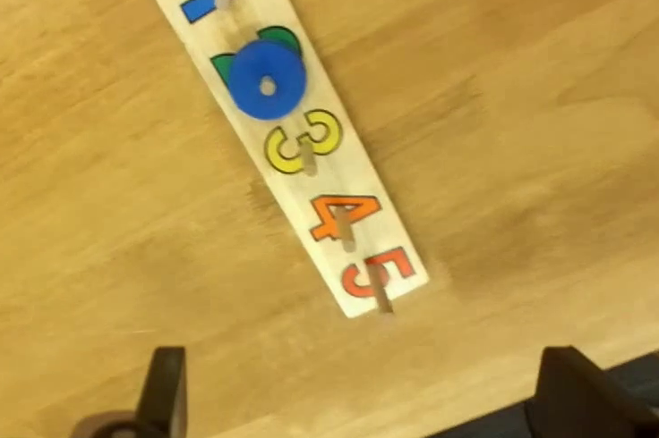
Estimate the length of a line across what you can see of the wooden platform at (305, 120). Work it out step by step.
Physical size ≈ 5.4 cm
Opposite edges: (248, 155), (340, 100)
Size in pixels = √((340 − 248)² + (155 − 100)²) = 107 px
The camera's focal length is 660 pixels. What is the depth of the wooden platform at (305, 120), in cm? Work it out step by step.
Depth = focal length × physical size ÷ size in pixels = 660 × 5.4 ÷ 107 = 33.3 cm
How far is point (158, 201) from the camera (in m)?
0.37
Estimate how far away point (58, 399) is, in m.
0.44
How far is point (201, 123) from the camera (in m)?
0.35
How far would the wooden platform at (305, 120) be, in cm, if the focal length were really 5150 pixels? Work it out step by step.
Depth = focal length × physical size ÷ size in pixels = 5150 × 5.4 ÷ 107 = 259.9 cm
